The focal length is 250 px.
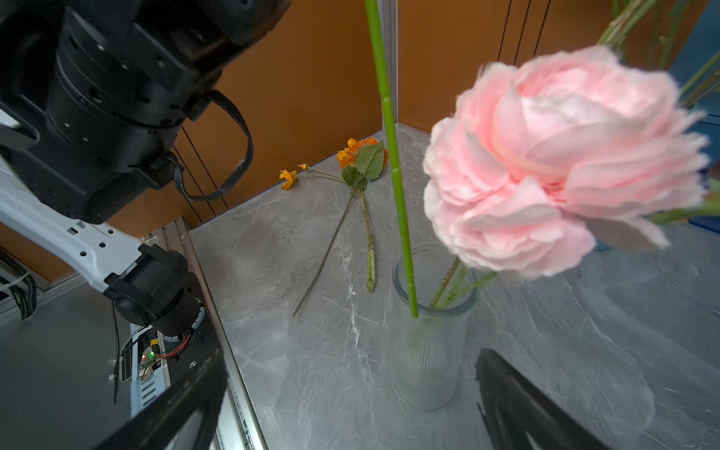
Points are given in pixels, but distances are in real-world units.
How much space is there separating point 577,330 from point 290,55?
29.85 inches

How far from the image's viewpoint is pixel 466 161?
3.22 inches

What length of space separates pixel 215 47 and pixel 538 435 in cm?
16.2

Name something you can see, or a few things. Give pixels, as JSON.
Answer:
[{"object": "vase", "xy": [426, 358]}]

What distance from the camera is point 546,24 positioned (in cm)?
49.6

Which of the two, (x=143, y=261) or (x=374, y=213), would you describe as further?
(x=374, y=213)

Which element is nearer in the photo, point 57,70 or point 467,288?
point 57,70

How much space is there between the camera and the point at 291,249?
522mm

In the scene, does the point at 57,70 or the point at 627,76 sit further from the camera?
the point at 57,70

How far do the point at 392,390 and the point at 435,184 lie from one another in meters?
0.320

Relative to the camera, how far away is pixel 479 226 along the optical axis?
0.272ft

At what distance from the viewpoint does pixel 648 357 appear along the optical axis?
313mm

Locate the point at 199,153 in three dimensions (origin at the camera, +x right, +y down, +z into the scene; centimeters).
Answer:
(-36.8, -14.5, 61.5)

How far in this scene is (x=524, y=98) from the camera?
0.071 m

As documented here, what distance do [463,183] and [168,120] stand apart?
15.5cm

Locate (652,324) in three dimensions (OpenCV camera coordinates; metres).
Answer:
(0.403, 0.135, 0.338)

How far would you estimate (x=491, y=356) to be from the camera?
0.280 feet

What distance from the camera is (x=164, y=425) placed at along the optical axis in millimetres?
66
